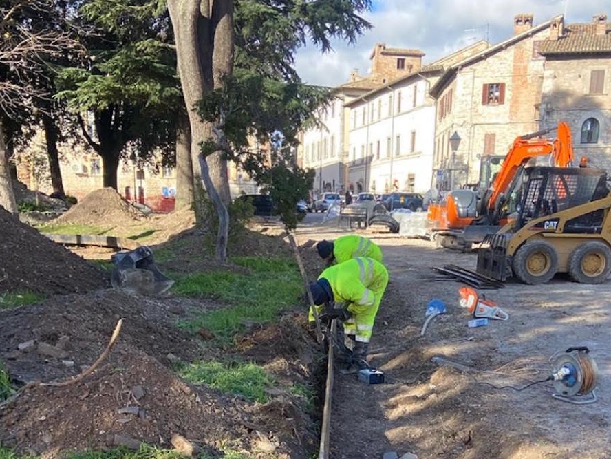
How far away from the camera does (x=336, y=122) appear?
5591 centimetres

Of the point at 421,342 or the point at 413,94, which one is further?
the point at 413,94

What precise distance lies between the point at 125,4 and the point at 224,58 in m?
5.82

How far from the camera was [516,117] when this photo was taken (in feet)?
109

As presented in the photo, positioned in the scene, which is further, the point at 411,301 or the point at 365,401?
the point at 411,301

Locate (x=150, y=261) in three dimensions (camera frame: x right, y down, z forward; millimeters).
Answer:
(-2289, 471, 7963)

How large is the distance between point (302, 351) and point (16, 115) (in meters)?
19.6

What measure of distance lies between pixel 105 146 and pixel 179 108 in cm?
758

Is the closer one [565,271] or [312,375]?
[312,375]

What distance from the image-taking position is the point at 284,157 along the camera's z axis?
30.9ft

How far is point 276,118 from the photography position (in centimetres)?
944

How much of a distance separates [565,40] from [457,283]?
2845 centimetres

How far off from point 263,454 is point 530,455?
1.82 metres

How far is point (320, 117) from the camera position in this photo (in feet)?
64.5

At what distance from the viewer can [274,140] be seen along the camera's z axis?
9.51 m

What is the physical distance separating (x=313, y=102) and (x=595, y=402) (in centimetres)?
1442

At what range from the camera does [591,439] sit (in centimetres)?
397

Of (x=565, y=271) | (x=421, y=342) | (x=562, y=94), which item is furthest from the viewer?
(x=562, y=94)

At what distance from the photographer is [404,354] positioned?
6.33 metres

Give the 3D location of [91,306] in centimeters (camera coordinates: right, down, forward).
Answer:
(-206, 74, 522)

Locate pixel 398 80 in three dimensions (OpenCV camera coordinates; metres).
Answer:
(7.28, -11.76, 41.70)

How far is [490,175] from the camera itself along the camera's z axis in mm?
15337

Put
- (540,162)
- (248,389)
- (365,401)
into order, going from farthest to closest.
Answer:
1. (540,162)
2. (365,401)
3. (248,389)
